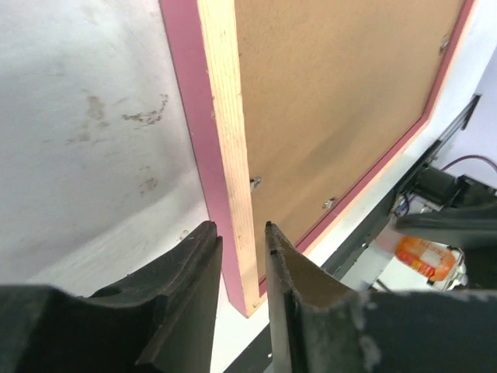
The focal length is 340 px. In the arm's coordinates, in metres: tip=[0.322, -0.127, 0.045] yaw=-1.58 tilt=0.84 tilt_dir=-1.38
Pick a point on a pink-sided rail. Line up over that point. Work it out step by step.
Pink-sided rail: pixel (211, 179)
Where the gripper would land: (187, 189)
Gap right in the image ≈ 0.009 m
Gap up in the image ≈ 0.007 m
Image right, in the arm's axes = (cos(yaw), sin(yaw)) = (cos(-1.58), sin(-1.58)) = (-0.009, -1.000)
Image up, in the arm's axes = (-sin(yaw), cos(yaw)) = (1.000, -0.009)
Move = gap right × image right + gap up × image up = 0.009 × (-0.009, -1.000) + 0.007 × (1.000, -0.009) = (0.007, -0.009) m
Target = tip + move = (0.322, -0.127) + (0.007, -0.009) = (0.329, -0.136) m
Length of the move = √(0.007² + (-0.009)²) = 0.011 m
Lined up to begin with (within 0.02 m)? 0.011 < 0.02, so yes
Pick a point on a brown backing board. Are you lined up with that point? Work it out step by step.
Brown backing board: pixel (342, 57)
Where the gripper would land: (187, 189)
Gap right in the image ≈ 0.118 m
Gap up in the image ≈ 0.036 m
Image right, in the arm's axes = (cos(yaw), sin(yaw)) = (cos(-1.58), sin(-1.58)) = (-0.009, -1.000)
Image up, in the arm's axes = (-sin(yaw), cos(yaw)) = (1.000, -0.009)
Move = gap right × image right + gap up × image up = 0.118 × (-0.009, -1.000) + 0.036 × (1.000, -0.009) = (0.035, -0.118) m
Target = tip + move = (0.322, -0.127) + (0.035, -0.118) = (0.357, -0.245) m
Length of the move = √(0.035² + (-0.118)²) = 0.123 m
Lined up (within 0.02 m)? 0.123 ≥ 0.02, so no
